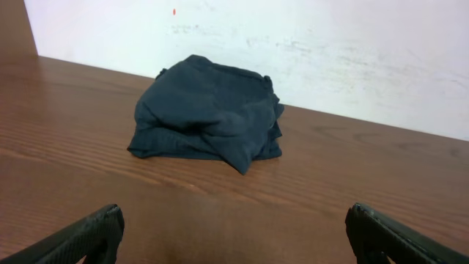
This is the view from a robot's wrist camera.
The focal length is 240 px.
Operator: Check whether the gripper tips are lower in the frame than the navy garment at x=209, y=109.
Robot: yes
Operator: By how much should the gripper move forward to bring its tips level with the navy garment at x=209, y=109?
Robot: ~0.269 m
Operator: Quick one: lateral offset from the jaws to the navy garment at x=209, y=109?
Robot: left by 0.041 m
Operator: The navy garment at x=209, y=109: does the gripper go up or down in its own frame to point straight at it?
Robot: down
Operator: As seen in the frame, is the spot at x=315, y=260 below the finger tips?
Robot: yes
